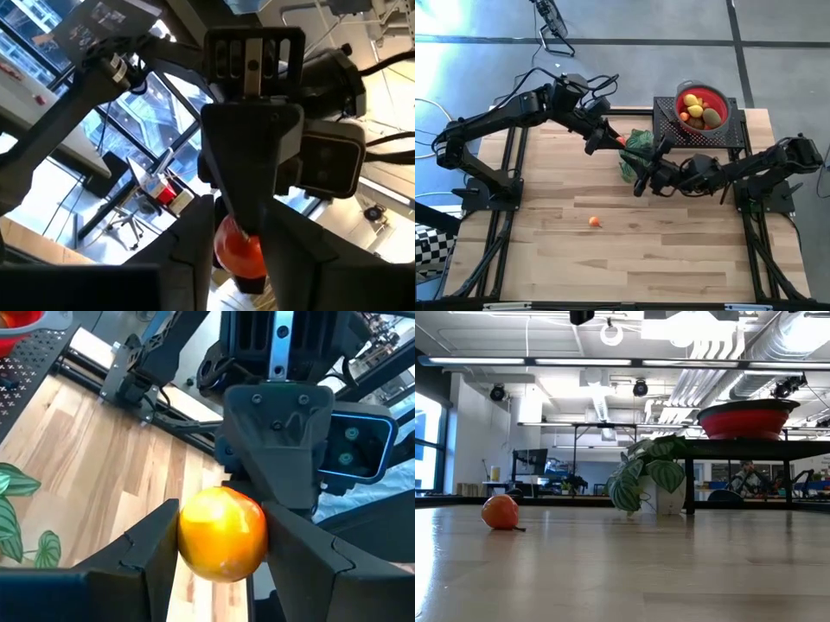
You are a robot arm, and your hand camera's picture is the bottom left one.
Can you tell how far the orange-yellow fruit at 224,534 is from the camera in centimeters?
8.5 cm.

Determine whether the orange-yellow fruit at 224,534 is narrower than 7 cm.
Yes.

